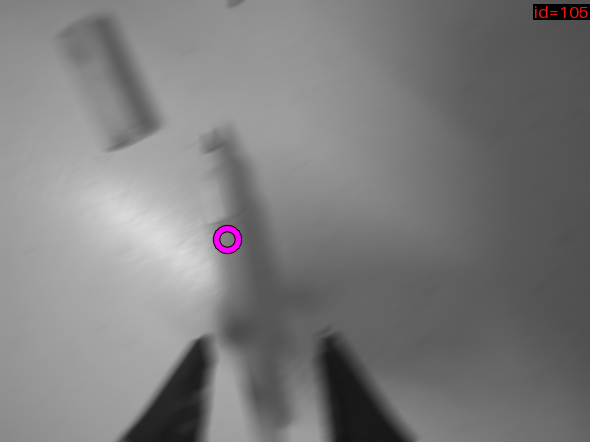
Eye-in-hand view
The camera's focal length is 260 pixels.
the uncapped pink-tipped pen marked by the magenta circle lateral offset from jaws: 12 millimeters to the left.
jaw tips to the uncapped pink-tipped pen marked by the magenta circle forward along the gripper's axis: 10 millimeters.
